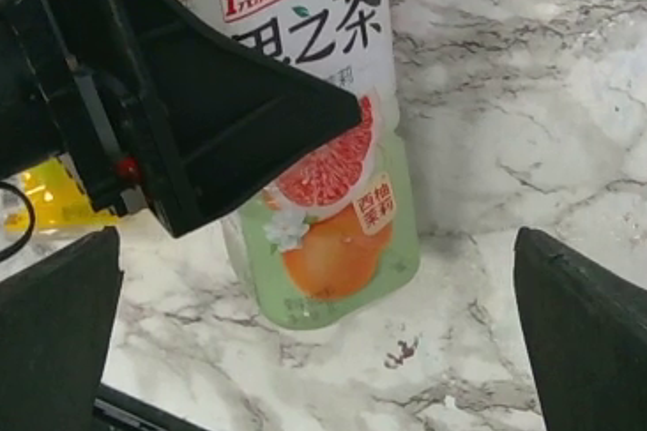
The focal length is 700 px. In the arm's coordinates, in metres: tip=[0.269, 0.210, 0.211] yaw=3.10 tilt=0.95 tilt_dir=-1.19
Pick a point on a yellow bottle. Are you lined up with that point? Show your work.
Yellow bottle: at (62, 207)
Spot straight below the gripper: (546, 184)
Offset right in the picture ≈ -0.248 m
Offset up in the picture ≈ -0.013 m
Picture right, in the arm's axes = (cos(yaw), sin(yaw)) = (cos(3.10), sin(3.10)) = (-0.999, 0.042)
Picture up, in the arm's axes = (-sin(yaw), cos(yaw)) = (-0.042, -0.999)
Move = offset right * picture right + offset up * picture up = -0.248 * (-0.999, 0.042) + (-0.013) * (-0.042, -0.999) = (0.248, 0.003) m
Goal = tip + move = (0.269, 0.210) + (0.248, 0.003) = (0.517, 0.213) m
Length of the move = sqrt(0.248^2 + 0.003^2) = 0.248 m
Lined up (within 0.02 m)? 0.248 >= 0.02, so no
